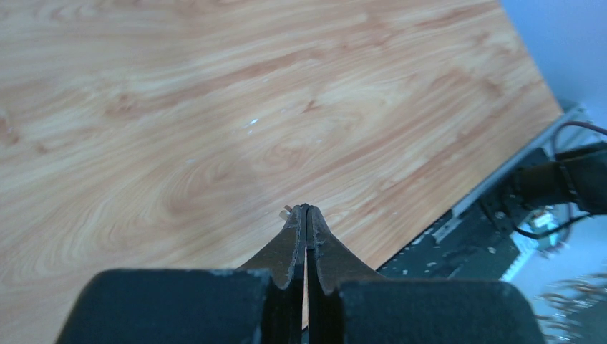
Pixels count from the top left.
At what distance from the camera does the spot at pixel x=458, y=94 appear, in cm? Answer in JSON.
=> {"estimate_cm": 48.4}
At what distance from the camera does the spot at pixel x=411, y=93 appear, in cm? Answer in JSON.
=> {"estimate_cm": 44.3}
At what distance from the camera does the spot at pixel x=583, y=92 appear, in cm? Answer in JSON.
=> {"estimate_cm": 61.4}
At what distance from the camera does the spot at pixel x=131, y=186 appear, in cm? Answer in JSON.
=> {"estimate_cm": 27.5}
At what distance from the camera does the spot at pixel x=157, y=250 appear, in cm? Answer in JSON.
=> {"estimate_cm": 27.2}
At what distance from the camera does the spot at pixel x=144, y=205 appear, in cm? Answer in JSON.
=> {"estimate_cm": 27.6}
